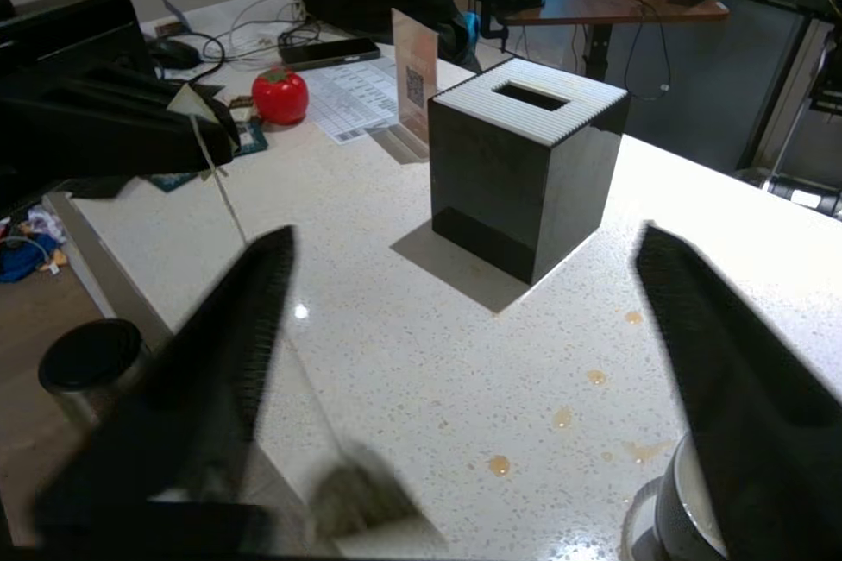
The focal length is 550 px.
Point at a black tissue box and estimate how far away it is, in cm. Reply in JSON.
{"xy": [524, 160], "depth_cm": 46.9}
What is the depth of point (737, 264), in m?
0.564
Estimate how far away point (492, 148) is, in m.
0.487
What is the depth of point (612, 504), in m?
0.379
